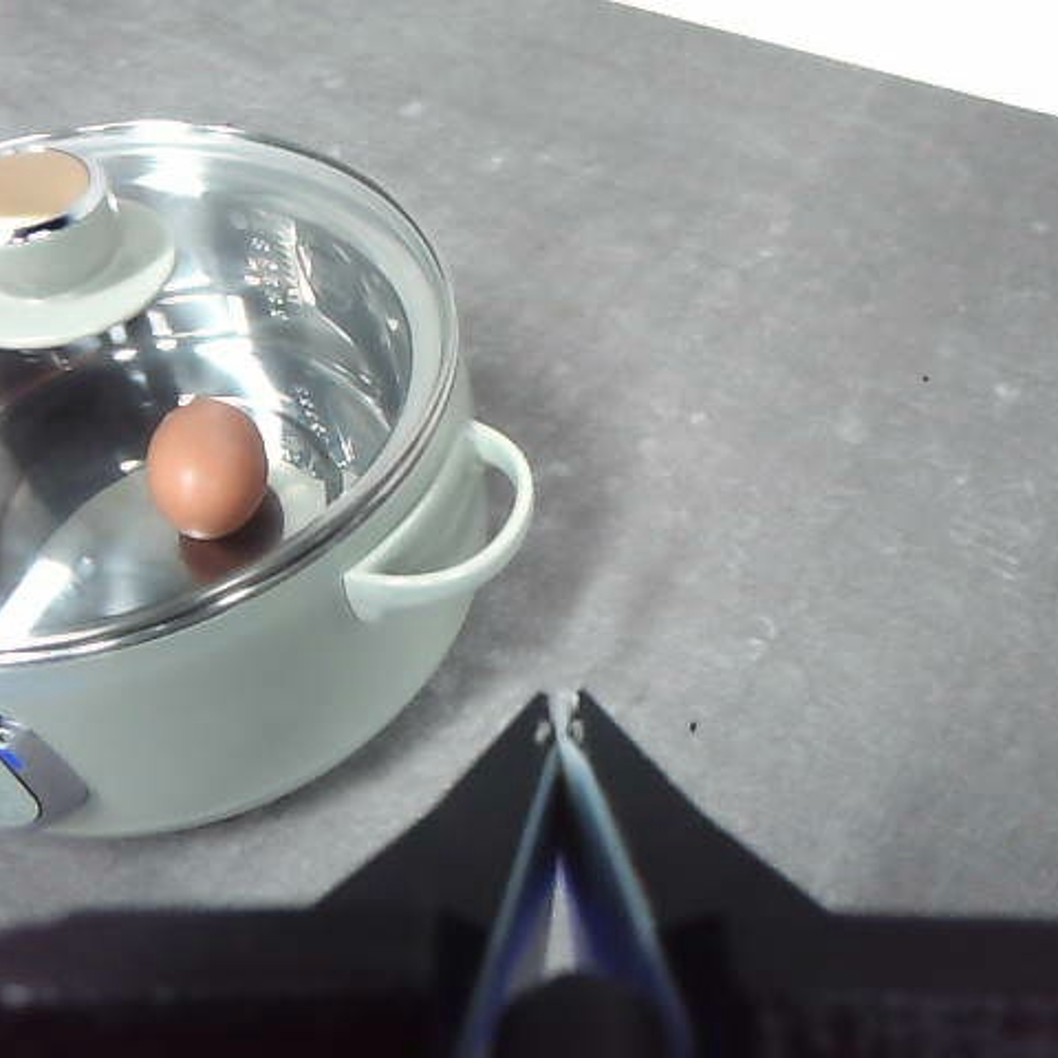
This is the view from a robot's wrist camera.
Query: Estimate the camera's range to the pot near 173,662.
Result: Roughly 26.7cm from the viewpoint.
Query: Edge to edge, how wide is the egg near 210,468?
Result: It's about 4.4cm across.
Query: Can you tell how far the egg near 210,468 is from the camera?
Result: Its depth is about 36.0cm.
